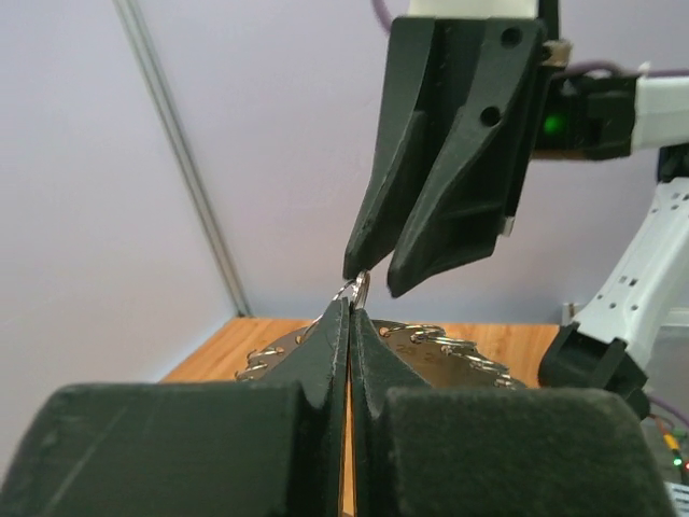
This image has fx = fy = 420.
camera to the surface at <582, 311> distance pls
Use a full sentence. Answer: Seen from the camera, the surface at <582, 311> lies at a depth of 42.1 centimeters.
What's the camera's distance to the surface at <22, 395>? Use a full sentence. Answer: Along the camera's viewing axis, the surface at <22, 395> is 64.5 centimeters out.
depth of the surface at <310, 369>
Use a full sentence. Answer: In camera coordinates, the surface at <310, 369> has a depth of 8.7 centimeters.
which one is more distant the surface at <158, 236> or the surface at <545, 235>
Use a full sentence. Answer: Of the surface at <158, 236> and the surface at <545, 235>, the more distant from the viewpoint is the surface at <158, 236>.
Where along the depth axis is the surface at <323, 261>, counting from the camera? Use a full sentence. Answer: The distance from the camera to the surface at <323, 261> is 90.4 centimeters.
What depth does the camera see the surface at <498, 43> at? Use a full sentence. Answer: The z-distance from the camera to the surface at <498, 43> is 16.4 centimeters.
